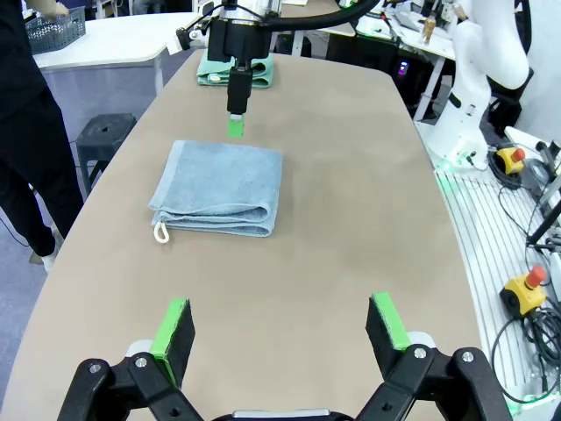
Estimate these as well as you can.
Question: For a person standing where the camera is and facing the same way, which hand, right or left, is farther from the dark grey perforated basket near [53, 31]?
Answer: Right.

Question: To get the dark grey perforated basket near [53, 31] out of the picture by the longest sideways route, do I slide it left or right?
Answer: Right.

